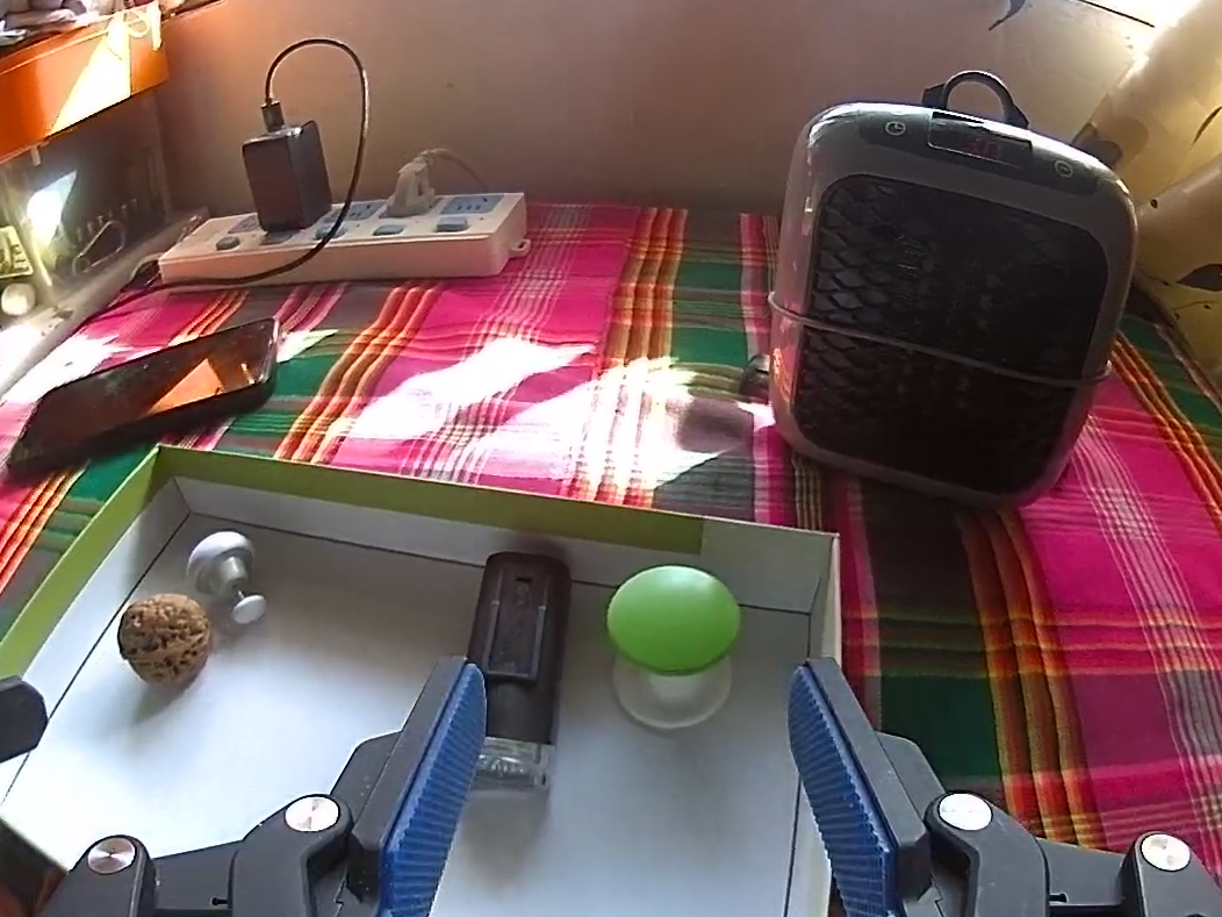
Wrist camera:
After swapping the green round cap at (670, 618) with the walnut, is the green round cap at (670, 618) on the right or left side of the walnut, as seen by the camera?
Answer:
left
Which has fewer pixel columns between it and the image's left edge: the walnut or the green round cap at (670, 618)?
Answer:
the walnut
